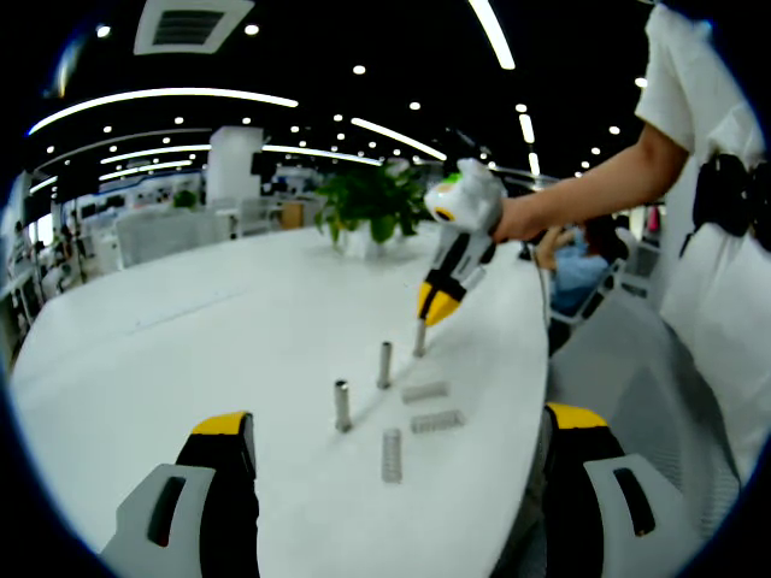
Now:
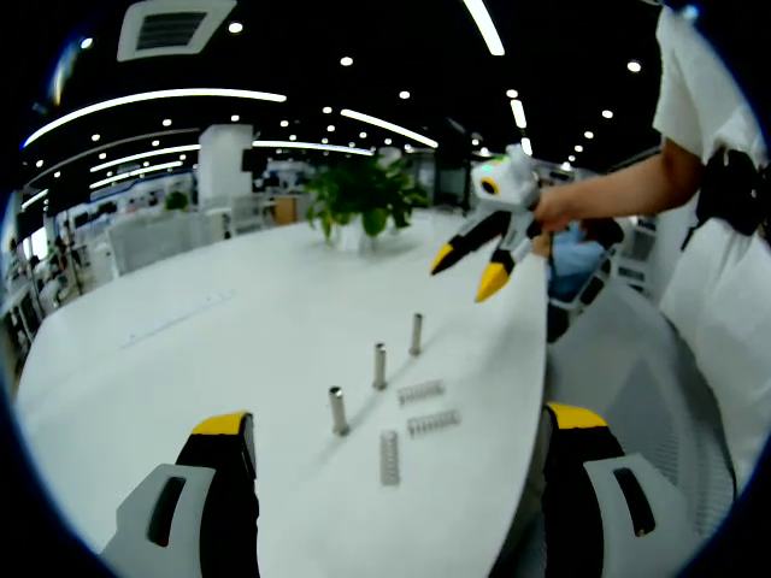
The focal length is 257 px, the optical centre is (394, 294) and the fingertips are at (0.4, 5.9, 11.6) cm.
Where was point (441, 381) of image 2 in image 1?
[445, 382]
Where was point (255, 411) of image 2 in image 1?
[256, 410]
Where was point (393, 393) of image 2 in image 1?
[397, 392]
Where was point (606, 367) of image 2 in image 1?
[608, 373]
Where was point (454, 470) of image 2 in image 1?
[457, 469]
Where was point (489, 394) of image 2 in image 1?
[492, 396]
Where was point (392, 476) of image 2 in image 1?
[394, 474]
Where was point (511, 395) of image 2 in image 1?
[513, 399]
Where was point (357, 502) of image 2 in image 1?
[358, 499]
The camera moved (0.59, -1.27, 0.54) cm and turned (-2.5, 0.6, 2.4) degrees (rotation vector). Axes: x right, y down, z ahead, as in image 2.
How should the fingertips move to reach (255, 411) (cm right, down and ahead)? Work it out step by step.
Match in image 1: (256, 410)
Lens distortion: too large to triangulate
Depth ≈ 22.5 cm
Right of the camera ≈ -14.9 cm
Down from the camera ≈ 12.5 cm
Offset = (right, down, depth) - fingertips = (-14.9, 12.5, 22.5) - (0.4, 5.9, 11.6) = (-15.3, 6.6, 10.9) cm
Between the fingers? no
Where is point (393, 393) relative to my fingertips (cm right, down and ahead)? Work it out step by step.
Match in image 1: (397, 392)
Lens distortion: small
Without the rotation = (397, 392) rotated by (2.5, -0.6, -2.4) degrees = (398, 379)
Shift in y = 379 - 393 = -14 px
Pixels from centre = 379 - 294 = 85 px
Depth = (focal length · move down - pixels from centre · move ahead) / shift = (257 · (-1.27) - 85 · 0.54) / (-14) = (-326.39 - 45.9) / (-14) = -372.29 / (-14) = 26.6 cm
Right of the camera ≈ -0.2 cm
Down from the camera ≈ 10.8 cm
Offset = (right, down, depth) - fingertips = (-0.2, 10.8, 26.6) - (0.4, 5.9, 11.6) = (-0.6, 4.9, 15.0) cm
Between the fingers? no
